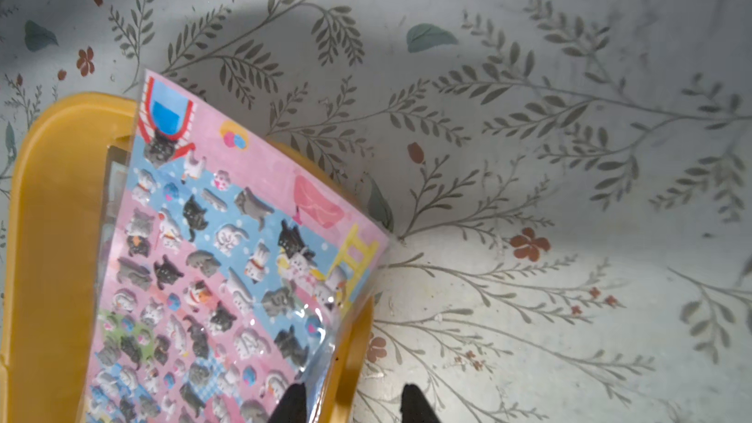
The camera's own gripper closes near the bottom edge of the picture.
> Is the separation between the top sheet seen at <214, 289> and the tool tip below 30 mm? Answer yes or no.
no
